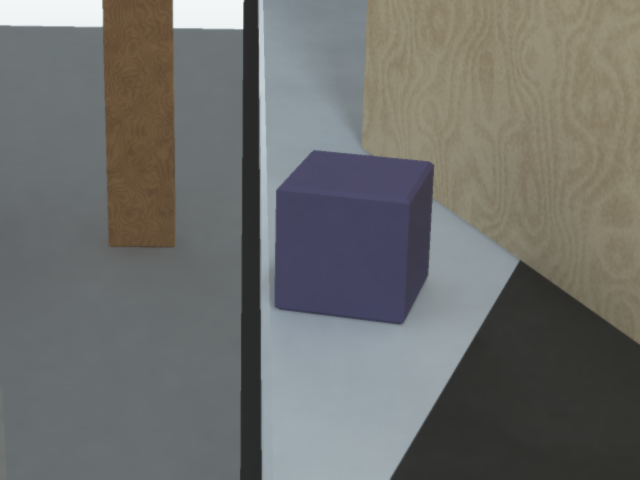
Q1. Between the block at (353, 236) and point (630, 94), what's the distance? Reply in plain English.
A1. The distance is about 8.0 centimeters.

Q2. What is the depth value of point (566, 187)? Reply in plain English.
A2. That's 40.7 centimeters.

Q3. Could you estimate how far the block at (353, 236) is from the camera? Reply in plain English.
A3. About 38.3 centimeters from the camera.

Q4. Work out how far point (127, 160) is from the camera's viewpoint. Reply in plain English.
A4. 288.2 centimeters from the camera.

Q5. Compared to point (630, 94), how much farther from the lens is point (464, 79)? Reply in plain English.
A5. Point (464, 79) sits 8.6 centimeters further back.

